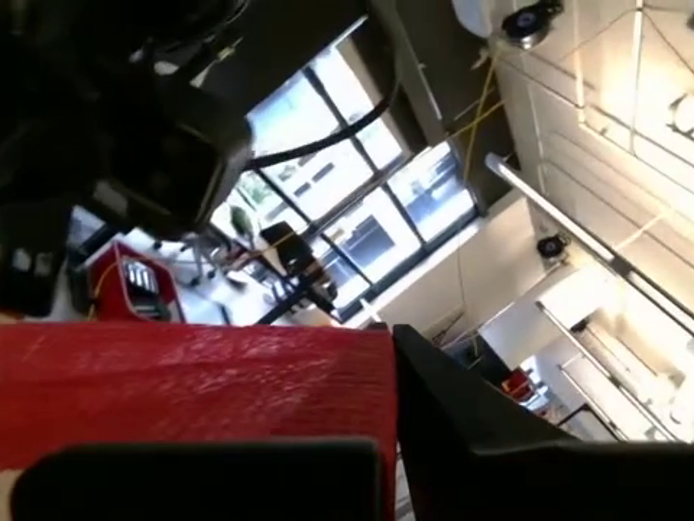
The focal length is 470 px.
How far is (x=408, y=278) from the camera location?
5123 millimetres

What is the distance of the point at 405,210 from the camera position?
15.828 feet

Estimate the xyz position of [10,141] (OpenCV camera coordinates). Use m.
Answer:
(-0.096, -0.034, 0.132)

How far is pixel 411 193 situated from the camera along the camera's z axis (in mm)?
4752

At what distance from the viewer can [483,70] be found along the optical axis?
4091mm

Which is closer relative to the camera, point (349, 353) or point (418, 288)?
point (349, 353)

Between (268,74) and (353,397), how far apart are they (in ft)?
12.535

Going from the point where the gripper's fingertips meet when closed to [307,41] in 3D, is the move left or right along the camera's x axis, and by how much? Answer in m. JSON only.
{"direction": "left", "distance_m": 0.309}

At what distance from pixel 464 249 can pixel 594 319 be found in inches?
57.50

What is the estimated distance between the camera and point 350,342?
9.4 cm

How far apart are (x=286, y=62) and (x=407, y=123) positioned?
1.255 metres

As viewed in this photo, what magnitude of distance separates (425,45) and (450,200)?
5.394 ft

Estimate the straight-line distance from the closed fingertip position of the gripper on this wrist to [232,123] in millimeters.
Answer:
127

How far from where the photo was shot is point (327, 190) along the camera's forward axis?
453.6cm

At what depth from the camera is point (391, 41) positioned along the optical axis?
370.1cm

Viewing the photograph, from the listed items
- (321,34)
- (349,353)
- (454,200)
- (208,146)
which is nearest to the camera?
(349,353)

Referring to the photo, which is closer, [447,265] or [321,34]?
[321,34]

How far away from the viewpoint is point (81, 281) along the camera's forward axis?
2.507 meters

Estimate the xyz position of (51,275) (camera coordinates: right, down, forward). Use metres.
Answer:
(-0.135, 0.007, 0.211)

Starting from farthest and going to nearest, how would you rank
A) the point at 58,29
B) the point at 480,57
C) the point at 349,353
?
the point at 480,57 → the point at 58,29 → the point at 349,353

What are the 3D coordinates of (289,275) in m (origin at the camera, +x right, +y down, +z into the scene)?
(-0.354, 0.095, 2.907)

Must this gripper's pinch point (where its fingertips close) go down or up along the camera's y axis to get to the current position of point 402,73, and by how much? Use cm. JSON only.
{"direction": "up", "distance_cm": 156.6}

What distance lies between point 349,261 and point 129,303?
2.790 meters

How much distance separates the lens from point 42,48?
0.132m

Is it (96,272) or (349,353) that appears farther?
(96,272)

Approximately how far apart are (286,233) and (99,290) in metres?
1.107

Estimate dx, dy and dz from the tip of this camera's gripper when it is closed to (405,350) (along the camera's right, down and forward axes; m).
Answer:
(0.000, -0.002, -0.022)
